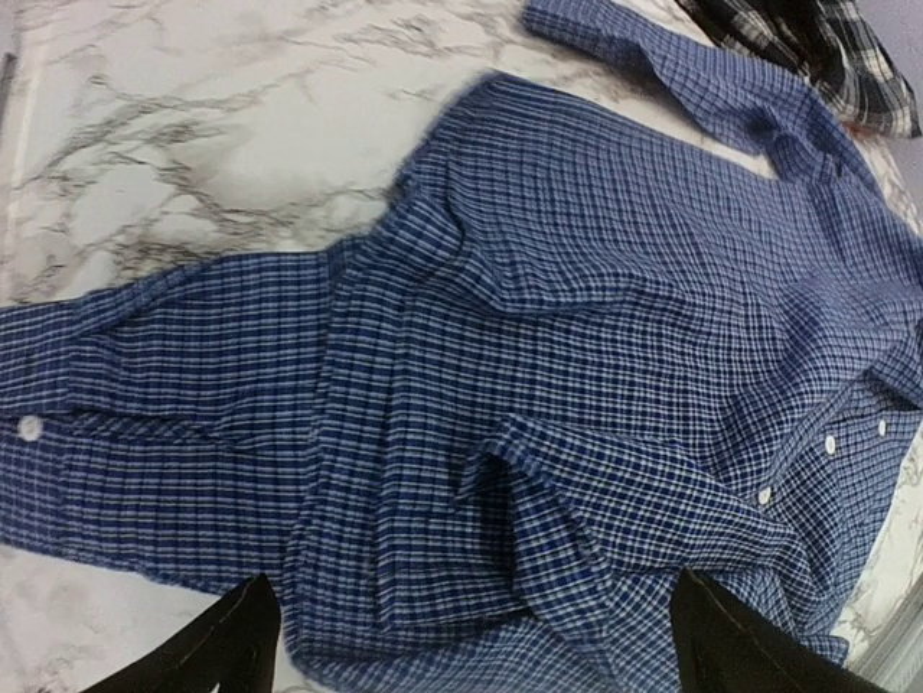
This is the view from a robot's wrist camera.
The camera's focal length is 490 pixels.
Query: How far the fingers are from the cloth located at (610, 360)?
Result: Something like 16.2 cm.
